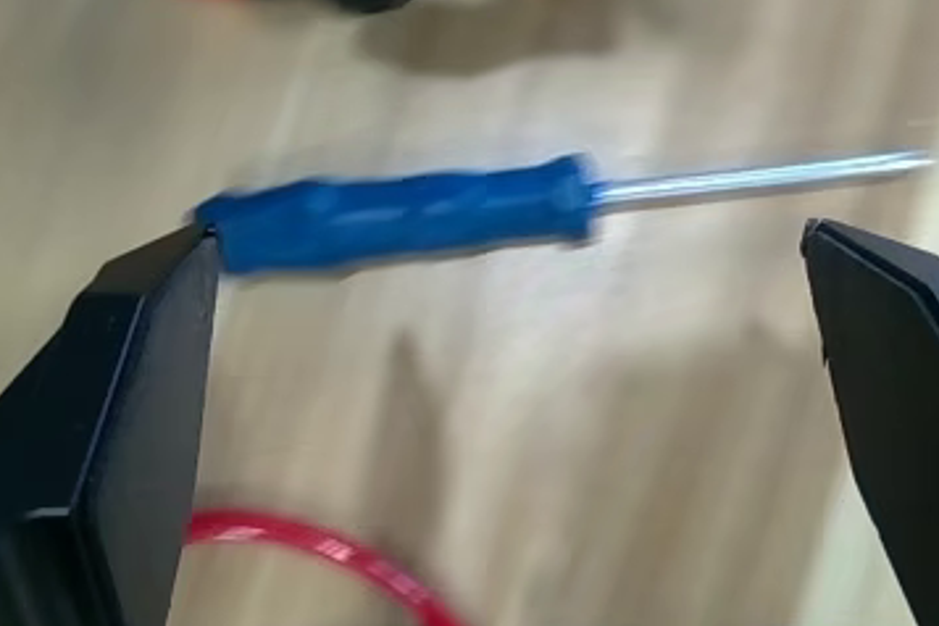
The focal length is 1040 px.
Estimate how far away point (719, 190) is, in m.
0.222
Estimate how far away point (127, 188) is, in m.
0.249
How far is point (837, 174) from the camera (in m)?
0.218
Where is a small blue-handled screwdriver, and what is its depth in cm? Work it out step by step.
Pixel: (309, 227)
Endpoints: (561, 159), (568, 240)
Size in the image = √((568 - 561)² + (240 - 159)²) = 81 px
Real size ≈ 1.8 cm
Distance = focal length × real size / size in the image = 1040 × 1.8 / 81 = 23.1 cm
